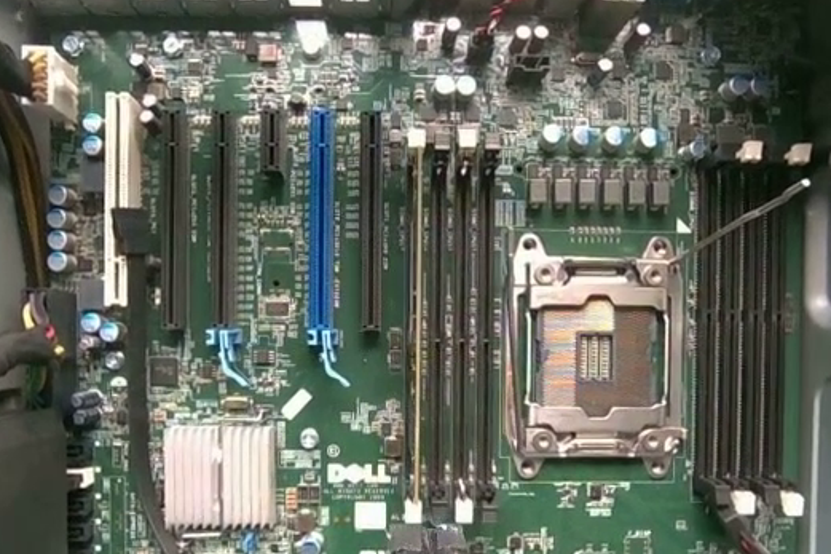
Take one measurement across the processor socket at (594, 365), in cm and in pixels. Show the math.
True size ≈ 8.5 cm
Edges: (594, 259), (594, 457)
Size in pixels = 457 - 259 = 198 px
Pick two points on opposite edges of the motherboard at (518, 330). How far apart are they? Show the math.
True size ≈ 30.7 cm
Edges: (81, 344), (797, 322)
Size in pixels = √((797 - 81)² + (344 - 322)²) = 716 px
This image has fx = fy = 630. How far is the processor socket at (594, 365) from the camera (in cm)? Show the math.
Depth = focal length × true size / size in pixels = 630 × 8.5 / 198 = 27.0 cm
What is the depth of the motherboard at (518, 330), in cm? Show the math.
Depth = focal length × true size / size in pixels = 630 × 30.7 / 716 = 27.0 cm
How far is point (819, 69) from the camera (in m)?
0.265
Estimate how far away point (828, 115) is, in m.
0.262
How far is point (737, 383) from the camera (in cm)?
27.0
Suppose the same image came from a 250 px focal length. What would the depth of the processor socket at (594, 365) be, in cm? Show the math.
Depth = focal length × true size / size in pixels = 250 × 8.5 / 198 = 10.7 cm
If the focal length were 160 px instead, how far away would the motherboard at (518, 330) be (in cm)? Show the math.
Depth = focal length × true size / size in pixels = 160 × 30.7 / 716 = 6.9 cm
